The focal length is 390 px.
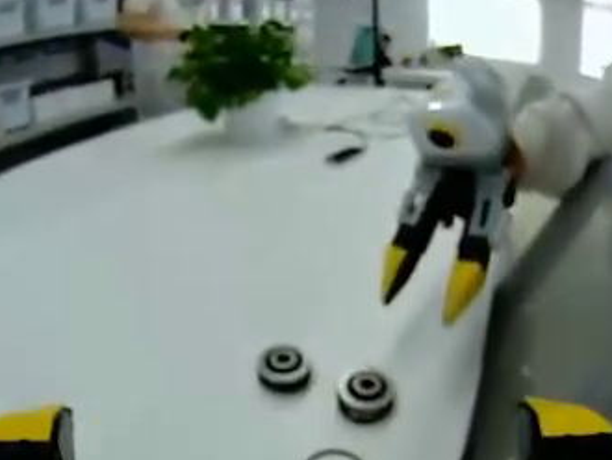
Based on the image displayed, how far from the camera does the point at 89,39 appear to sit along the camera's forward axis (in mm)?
2407

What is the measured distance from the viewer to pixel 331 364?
1.047ft

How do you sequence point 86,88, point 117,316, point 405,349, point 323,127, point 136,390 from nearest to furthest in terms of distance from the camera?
point 136,390
point 405,349
point 117,316
point 323,127
point 86,88

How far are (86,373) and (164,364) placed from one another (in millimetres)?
75

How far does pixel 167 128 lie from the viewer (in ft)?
3.873

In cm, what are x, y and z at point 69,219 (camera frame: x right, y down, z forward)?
(-40.3, -1.7, 59.0)

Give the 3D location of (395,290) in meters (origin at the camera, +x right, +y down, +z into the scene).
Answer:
(0.076, 0.051, 0.327)

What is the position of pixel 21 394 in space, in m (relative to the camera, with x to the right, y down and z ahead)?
(-0.252, 0.148, 0.262)

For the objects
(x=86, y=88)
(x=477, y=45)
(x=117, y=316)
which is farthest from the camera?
(x=477, y=45)

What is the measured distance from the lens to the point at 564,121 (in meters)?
0.317

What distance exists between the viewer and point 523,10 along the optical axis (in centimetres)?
403.1

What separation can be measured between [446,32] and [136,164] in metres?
5.054

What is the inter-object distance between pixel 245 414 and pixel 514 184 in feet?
0.914

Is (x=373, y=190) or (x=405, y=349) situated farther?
(x=373, y=190)

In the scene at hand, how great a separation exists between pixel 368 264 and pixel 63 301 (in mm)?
359

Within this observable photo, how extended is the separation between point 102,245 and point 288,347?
1.128ft

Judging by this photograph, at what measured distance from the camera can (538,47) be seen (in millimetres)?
4130

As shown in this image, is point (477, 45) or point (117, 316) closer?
point (117, 316)

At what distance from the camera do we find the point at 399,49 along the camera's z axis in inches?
194.88

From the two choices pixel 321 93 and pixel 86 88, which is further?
pixel 86 88

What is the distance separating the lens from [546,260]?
1.159 feet

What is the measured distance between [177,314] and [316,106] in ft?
3.922

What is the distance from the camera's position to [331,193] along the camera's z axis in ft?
2.149
